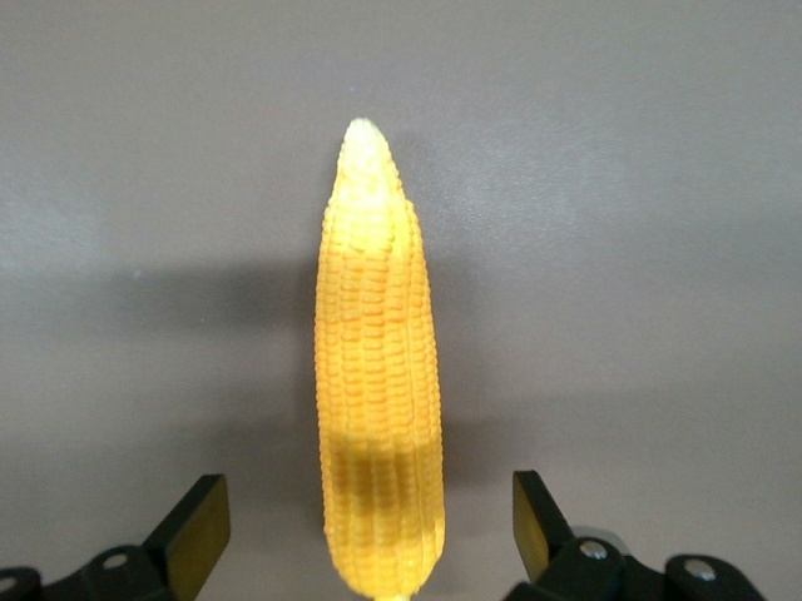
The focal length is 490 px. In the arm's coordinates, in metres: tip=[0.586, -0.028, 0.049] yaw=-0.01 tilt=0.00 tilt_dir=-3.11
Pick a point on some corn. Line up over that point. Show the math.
Corn: pixel (374, 328)
Where the gripper would land: (373, 468)
Error right in the image ~ 0.000 m
Error up in the image ~ 0.050 m
Image right, in the arm's axes = (cos(yaw), sin(yaw)) = (cos(-0.01), sin(-0.01)) = (1.000, -0.010)
Image up, in the arm's axes = (-sin(yaw), cos(yaw)) = (0.010, 1.000)
Move = error right * image right + error up * image up = 0.000 * (1.000, -0.010) + 0.050 * (0.010, 1.000) = (0.001, 0.050) m
New position = tip + move = (0.586, -0.028) + (0.001, 0.050) = (0.587, 0.022) m
Distance to move = sqrt(0.001**2 + 0.050**2) = 0.050 m
Lined up before moving (within 0.02 m)? 0.050 >= 0.02, so no
